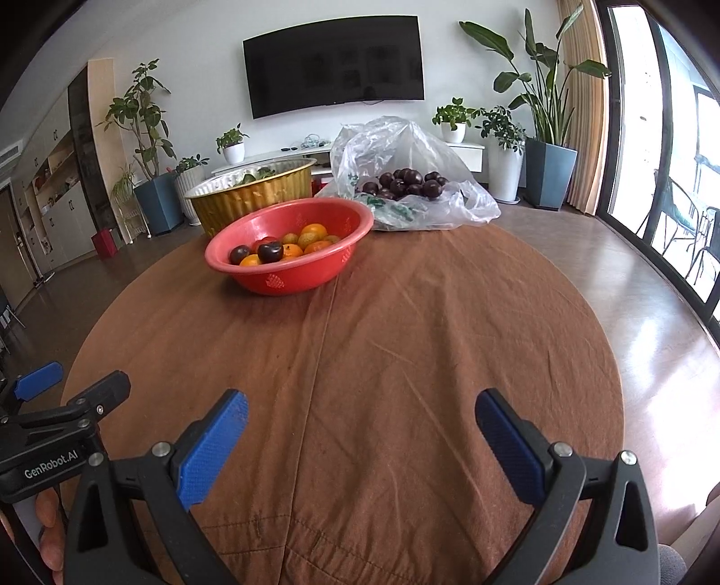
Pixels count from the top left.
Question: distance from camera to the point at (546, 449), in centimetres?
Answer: ~6.3 cm

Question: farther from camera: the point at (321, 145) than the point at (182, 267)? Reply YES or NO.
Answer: YES

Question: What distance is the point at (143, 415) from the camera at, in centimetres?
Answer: ~17.5 cm

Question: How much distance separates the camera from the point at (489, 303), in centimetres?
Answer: ~25.6 cm

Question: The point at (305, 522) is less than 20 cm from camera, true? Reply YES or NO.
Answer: YES

